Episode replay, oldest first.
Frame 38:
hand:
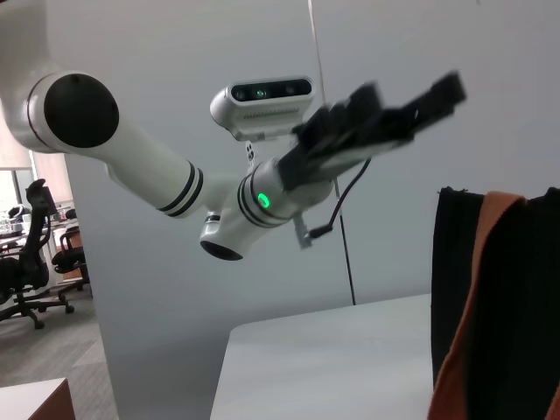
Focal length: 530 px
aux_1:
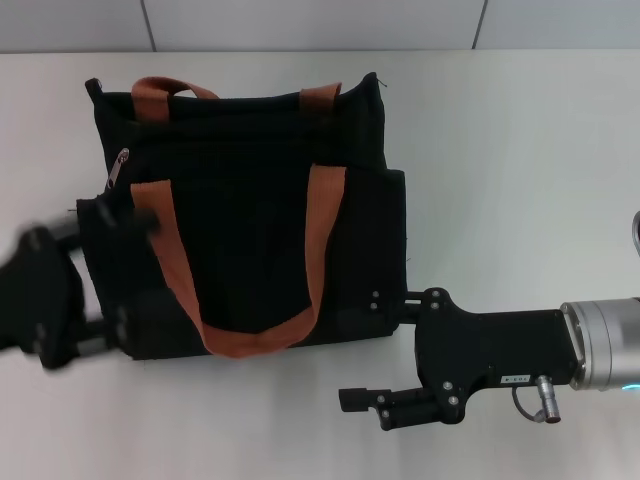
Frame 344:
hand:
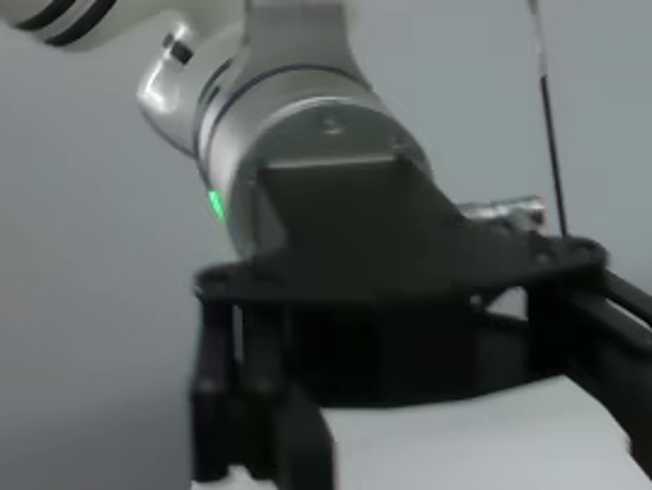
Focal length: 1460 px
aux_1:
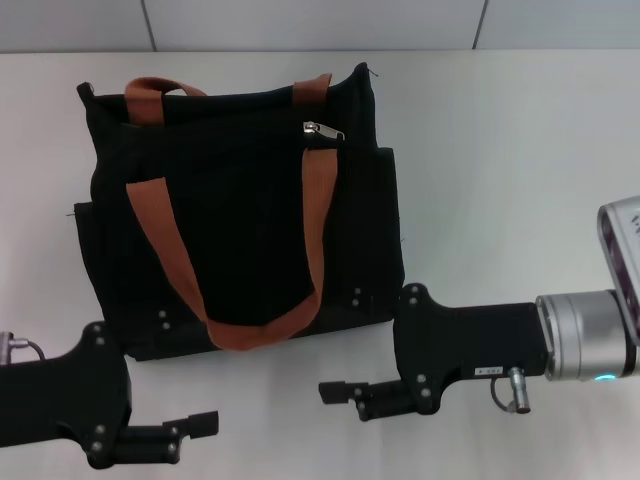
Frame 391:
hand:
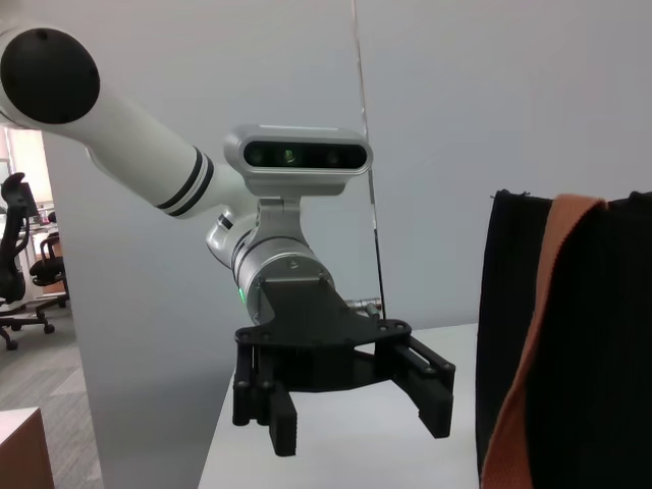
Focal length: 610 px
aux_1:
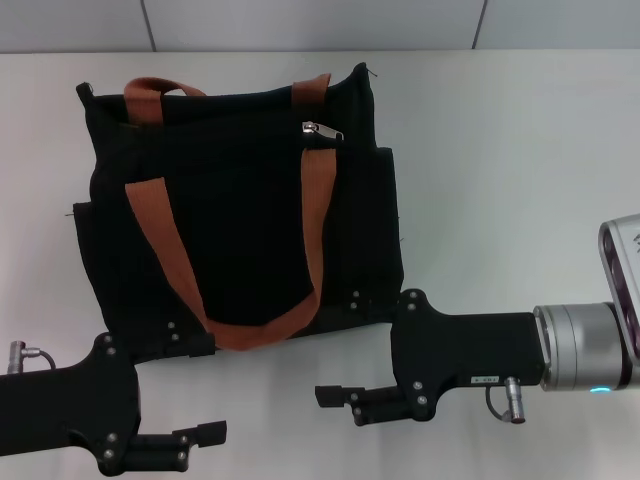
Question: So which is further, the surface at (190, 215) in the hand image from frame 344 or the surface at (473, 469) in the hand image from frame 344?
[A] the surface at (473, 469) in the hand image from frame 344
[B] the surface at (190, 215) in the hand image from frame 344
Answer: B

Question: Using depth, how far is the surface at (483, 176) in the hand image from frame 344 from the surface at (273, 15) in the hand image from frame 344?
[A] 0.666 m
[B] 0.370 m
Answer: B

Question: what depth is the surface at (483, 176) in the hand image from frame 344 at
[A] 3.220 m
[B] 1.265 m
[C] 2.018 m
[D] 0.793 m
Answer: D

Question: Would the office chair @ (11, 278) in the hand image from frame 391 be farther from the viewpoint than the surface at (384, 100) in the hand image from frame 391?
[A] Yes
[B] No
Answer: A

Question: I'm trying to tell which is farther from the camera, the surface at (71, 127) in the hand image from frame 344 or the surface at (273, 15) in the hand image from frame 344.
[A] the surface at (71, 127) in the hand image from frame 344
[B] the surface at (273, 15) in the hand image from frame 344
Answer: A

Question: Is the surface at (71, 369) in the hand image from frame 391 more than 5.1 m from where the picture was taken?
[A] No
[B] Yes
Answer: A

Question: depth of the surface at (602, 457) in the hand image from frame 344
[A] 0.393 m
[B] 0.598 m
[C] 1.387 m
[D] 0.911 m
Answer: B

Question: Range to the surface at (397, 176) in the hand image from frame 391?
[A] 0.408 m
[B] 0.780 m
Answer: B

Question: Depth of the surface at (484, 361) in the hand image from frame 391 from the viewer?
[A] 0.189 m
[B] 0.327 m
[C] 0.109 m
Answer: B

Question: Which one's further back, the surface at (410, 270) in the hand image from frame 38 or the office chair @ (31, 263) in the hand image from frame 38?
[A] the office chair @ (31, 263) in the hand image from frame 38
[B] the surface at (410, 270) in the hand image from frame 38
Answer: A

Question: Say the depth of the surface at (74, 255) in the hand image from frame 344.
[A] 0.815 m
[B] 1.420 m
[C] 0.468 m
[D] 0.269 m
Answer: A

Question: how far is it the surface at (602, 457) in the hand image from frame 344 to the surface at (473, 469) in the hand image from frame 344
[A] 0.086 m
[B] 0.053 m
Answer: B

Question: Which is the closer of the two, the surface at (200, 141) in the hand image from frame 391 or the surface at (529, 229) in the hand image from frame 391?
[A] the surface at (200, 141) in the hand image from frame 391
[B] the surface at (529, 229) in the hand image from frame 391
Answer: B

